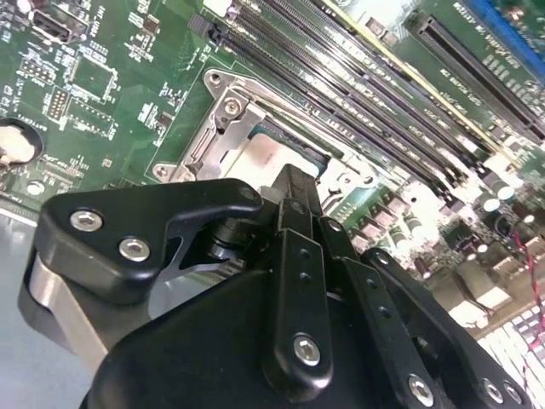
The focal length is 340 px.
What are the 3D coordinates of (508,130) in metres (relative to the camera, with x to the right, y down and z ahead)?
(0.122, -0.037, 0.171)

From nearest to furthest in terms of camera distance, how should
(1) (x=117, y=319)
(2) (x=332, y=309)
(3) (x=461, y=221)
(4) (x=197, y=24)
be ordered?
(1) (x=117, y=319) → (2) (x=332, y=309) → (4) (x=197, y=24) → (3) (x=461, y=221)

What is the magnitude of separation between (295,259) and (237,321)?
0.079ft

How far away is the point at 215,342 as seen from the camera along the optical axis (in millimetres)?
64

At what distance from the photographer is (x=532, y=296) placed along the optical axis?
196 millimetres

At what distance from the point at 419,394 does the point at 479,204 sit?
0.168 m

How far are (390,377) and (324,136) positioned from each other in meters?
0.123

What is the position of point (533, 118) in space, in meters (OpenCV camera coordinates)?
(0.124, -0.040, 0.157)

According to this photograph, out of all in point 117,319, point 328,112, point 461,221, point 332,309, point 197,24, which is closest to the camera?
point 117,319

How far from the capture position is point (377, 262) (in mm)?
114

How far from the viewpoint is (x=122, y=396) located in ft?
0.162

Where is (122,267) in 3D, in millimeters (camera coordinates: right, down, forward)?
(-29, 13, 66)

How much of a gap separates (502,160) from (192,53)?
15.3 centimetres

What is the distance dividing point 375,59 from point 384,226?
0.315ft

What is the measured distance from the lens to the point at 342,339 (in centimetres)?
7.8

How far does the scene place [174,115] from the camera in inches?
6.38

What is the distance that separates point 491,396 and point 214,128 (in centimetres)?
14.0

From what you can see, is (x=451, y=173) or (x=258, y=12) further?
(x=451, y=173)

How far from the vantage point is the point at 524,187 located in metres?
0.192

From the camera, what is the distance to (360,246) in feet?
0.675

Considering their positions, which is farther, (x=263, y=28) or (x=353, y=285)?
(x=263, y=28)

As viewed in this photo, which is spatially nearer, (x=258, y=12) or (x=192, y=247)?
(x=192, y=247)

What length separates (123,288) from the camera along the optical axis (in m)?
0.067
